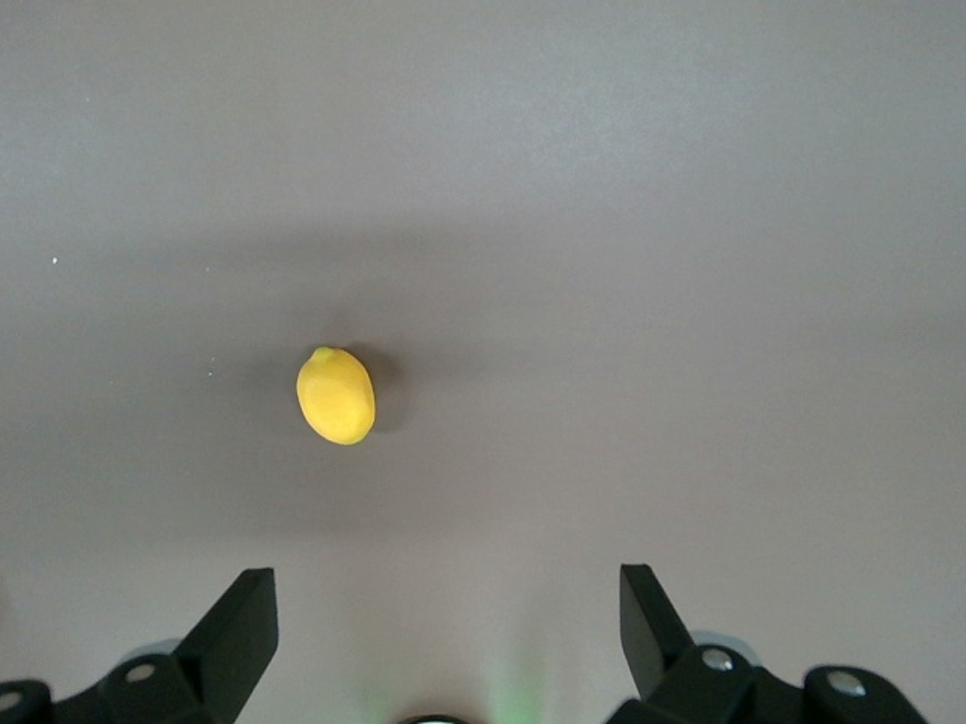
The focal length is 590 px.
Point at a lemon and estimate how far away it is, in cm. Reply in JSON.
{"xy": [334, 385], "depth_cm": 49.5}
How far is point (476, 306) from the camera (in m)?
0.527
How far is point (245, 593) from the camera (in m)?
0.137
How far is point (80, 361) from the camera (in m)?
0.539
